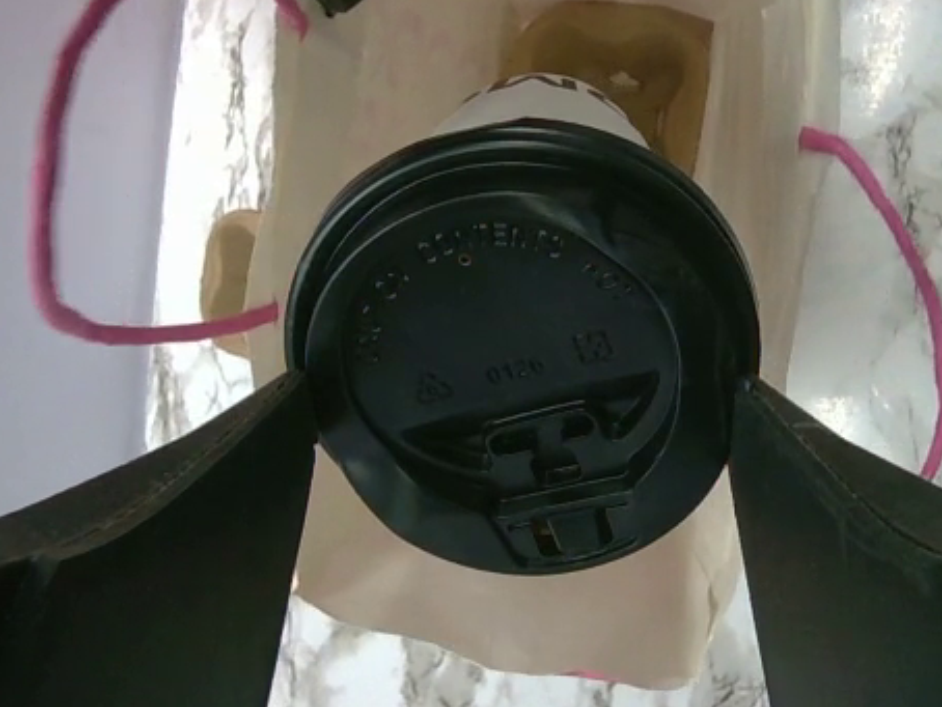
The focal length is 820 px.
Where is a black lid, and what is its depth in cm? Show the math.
Location: (523, 309)
Opposite edges: (443, 138), (619, 556)
Span in the image = sqrt((619 - 443)^2 + (556 - 138)^2) = 454 px
Actual span: about 8.4 cm
Distance = focal length * actual span / span in the image = 820 * 8.4 / 454 = 15.2 cm
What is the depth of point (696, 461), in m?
0.15
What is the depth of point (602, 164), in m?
0.13
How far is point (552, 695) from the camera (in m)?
0.54
